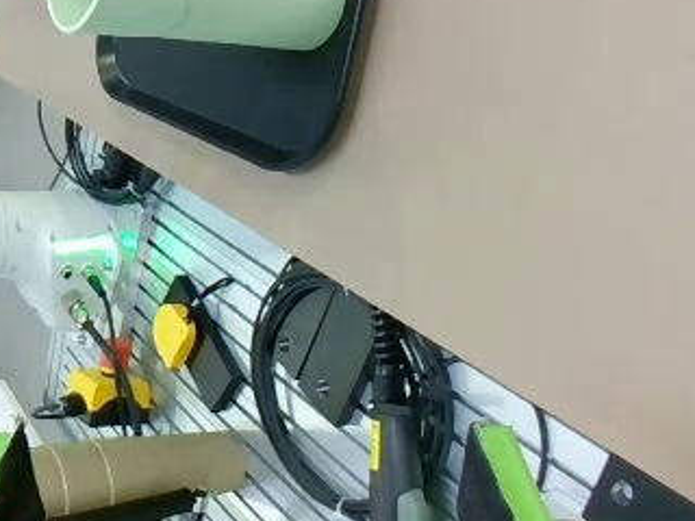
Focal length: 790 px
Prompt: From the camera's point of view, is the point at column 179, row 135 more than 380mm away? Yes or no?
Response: Yes

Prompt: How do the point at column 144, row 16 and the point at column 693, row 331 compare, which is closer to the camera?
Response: The point at column 693, row 331

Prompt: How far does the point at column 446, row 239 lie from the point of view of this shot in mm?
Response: 408mm

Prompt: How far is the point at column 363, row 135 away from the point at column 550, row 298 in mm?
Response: 151mm

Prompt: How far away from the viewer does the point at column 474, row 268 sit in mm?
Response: 394mm

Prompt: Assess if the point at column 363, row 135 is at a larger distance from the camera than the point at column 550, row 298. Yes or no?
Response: Yes

